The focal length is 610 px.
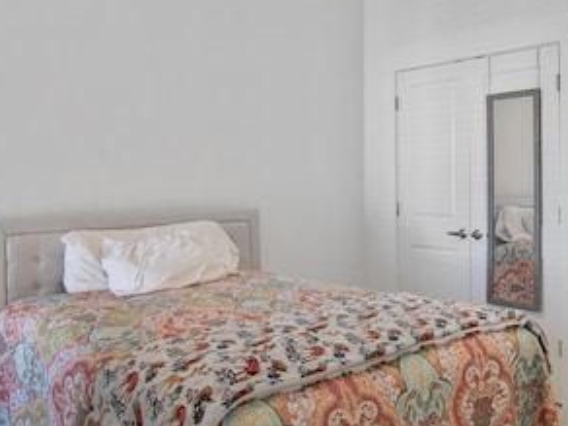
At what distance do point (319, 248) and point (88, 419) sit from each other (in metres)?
2.55

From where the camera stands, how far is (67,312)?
254cm

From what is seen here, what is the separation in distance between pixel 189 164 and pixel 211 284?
0.91 m

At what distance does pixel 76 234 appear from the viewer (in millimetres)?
3067

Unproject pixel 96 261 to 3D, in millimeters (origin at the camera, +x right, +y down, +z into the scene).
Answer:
(-865, 219, 2995)

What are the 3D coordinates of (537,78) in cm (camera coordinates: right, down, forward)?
(147, -78, 335)

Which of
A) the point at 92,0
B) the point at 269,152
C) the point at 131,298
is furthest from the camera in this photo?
the point at 269,152

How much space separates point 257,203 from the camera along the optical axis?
3.96m

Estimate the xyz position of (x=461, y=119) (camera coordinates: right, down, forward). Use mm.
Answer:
(1140, -598, 3764)

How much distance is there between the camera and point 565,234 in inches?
129

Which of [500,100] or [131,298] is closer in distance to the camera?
[131,298]

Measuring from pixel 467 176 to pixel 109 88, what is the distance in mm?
2168

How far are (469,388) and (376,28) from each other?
3106 mm

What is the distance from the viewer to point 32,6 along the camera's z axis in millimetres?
3101

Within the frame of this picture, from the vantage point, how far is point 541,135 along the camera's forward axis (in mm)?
3337

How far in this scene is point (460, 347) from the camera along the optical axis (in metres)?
1.94

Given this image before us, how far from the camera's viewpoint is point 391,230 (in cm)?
431

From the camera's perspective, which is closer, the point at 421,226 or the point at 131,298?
the point at 131,298

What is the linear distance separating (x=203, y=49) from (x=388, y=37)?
1.38 metres

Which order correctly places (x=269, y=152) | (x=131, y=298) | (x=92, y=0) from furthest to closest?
(x=269, y=152) > (x=92, y=0) > (x=131, y=298)

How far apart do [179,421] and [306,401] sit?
1.01ft

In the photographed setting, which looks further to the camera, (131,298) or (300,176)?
(300,176)

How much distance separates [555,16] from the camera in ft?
10.6
